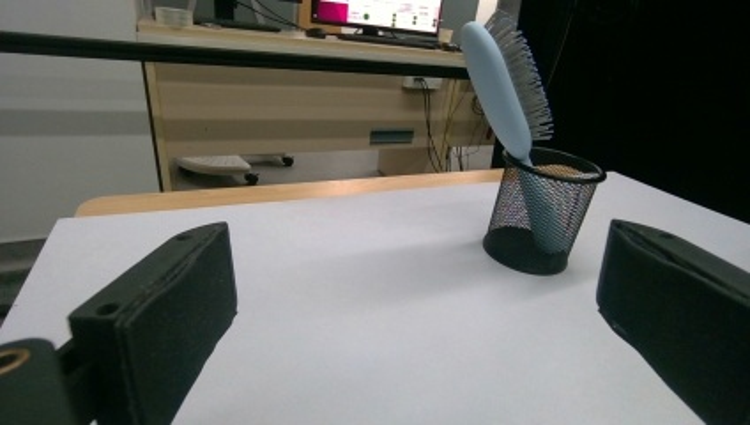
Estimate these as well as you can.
real length of the cup at (545, 193)? 5.0 inches.
